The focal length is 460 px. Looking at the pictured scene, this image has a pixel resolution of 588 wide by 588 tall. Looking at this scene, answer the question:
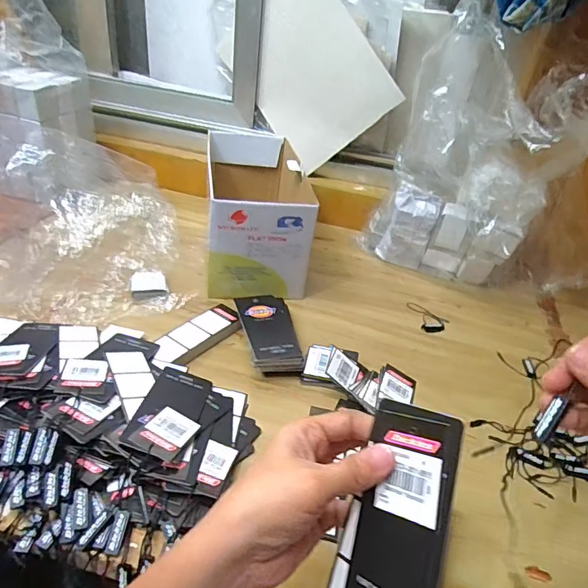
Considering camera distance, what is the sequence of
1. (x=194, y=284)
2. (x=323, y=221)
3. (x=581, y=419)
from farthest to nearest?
(x=323, y=221), (x=194, y=284), (x=581, y=419)

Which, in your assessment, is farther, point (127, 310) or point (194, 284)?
point (194, 284)

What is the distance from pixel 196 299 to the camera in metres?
0.56

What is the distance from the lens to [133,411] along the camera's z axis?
37.9 cm

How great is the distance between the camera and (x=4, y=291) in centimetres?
51.6

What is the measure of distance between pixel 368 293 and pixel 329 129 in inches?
12.61

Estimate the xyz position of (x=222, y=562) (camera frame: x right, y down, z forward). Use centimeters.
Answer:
(-3.4, 12.8, 21.7)

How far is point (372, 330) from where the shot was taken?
568 millimetres

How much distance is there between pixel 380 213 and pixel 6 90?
1.918 ft

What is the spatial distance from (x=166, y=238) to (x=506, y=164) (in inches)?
16.58

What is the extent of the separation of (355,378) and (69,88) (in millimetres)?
636

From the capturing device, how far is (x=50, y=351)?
425 mm

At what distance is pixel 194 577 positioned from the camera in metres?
0.22

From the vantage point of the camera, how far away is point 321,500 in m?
0.23

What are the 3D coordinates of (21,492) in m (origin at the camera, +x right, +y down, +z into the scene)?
(-0.197, 0.143, 0.329)

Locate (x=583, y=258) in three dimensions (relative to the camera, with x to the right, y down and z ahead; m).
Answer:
(0.399, -0.049, 0.630)

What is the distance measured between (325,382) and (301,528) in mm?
258

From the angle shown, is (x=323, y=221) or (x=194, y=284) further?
(x=323, y=221)

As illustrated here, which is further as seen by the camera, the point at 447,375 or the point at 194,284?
the point at 194,284

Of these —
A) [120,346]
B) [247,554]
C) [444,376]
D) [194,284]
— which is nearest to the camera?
[247,554]

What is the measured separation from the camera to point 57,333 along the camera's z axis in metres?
0.46

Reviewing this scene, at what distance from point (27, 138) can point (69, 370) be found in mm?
456

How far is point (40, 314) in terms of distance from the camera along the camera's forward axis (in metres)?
0.50
